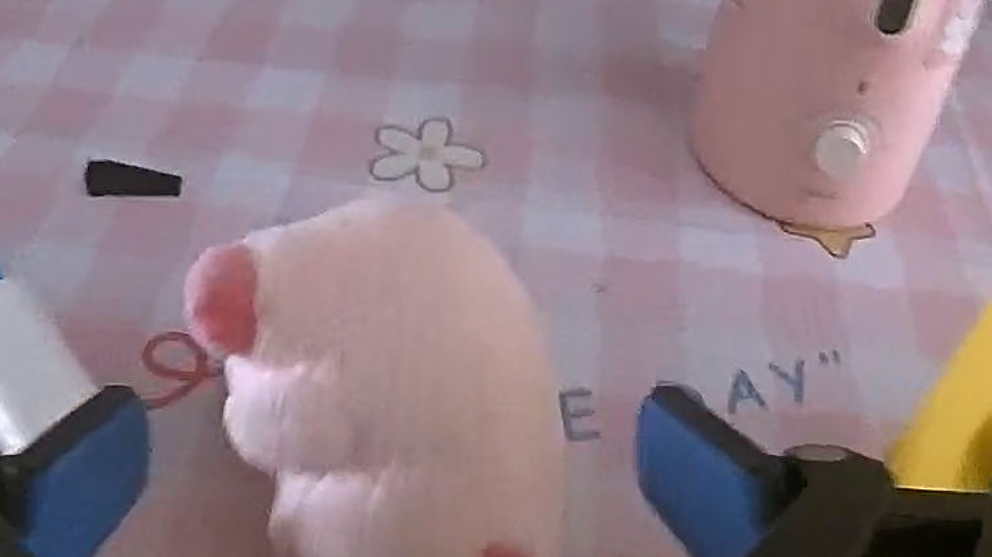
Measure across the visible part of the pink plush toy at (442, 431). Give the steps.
Actual span ≈ 6.1 cm
Edge pixels: (277, 482), (557, 397)
Span in pixels = √((557 − 277)² + (482 − 397)²) = 293 px
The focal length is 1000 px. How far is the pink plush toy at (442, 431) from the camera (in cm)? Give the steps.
Depth = focal length × actual span ÷ span in pixels = 1000 × 6.1 ÷ 293 = 20.8 cm
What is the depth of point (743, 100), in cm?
30.4
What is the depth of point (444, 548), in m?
0.180
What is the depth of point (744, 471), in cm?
9.7
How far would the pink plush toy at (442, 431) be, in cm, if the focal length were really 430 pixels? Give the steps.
Depth = focal length × actual span ÷ span in pixels = 430 × 6.1 ÷ 293 = 9.0 cm
